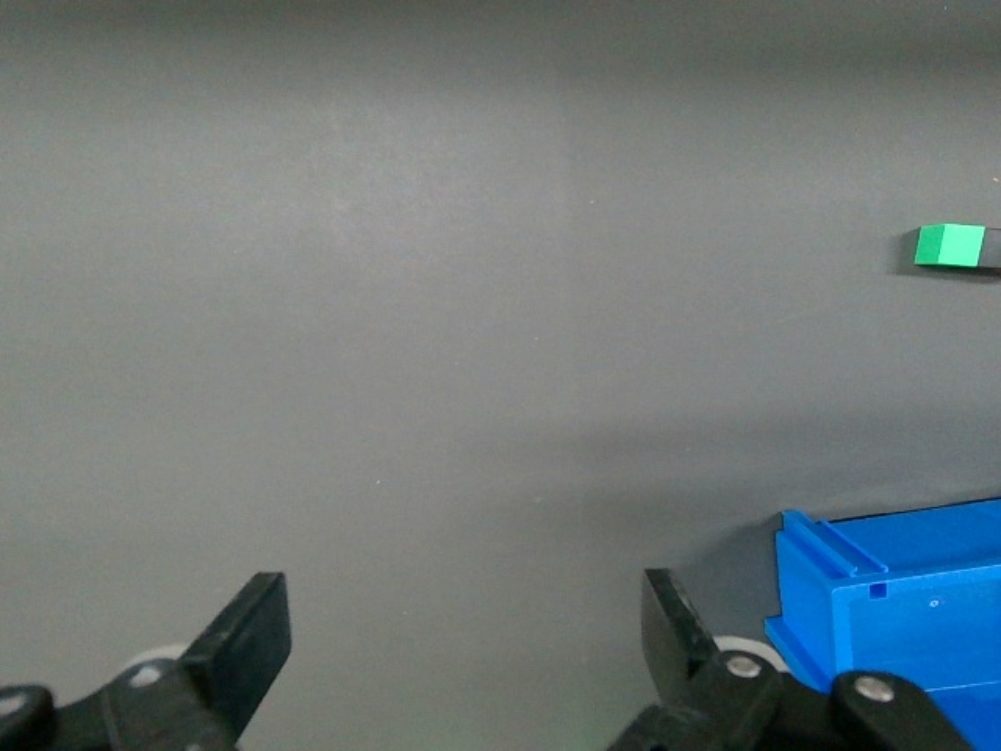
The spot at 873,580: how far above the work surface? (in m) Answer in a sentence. Relative to the work surface, the height of the spot at 873,580 is 0.152 m.
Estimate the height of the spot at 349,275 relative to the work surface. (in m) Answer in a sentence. Relative to the work surface, the height of the spot at 349,275 is 0.000 m.
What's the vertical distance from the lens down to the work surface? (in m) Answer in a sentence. The camera is 0.578 m above the work surface.
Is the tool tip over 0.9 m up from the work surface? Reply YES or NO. NO
